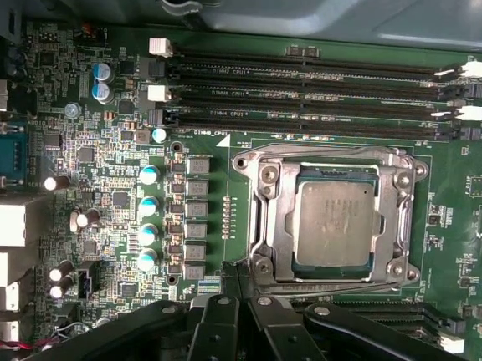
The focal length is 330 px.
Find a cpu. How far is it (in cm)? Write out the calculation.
Pixel: (334, 231)
Edge pixels: (333, 180), (333, 266)
Span in pixels = 266 - 180 = 86 px
Actual span ≈ 4.4 cm
Distance from the camera = focal length * actual span / span in pixels = 330 * 4.4 / 86 = 16.9 cm
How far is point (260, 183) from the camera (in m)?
0.164
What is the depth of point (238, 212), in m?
0.169
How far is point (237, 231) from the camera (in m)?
0.170
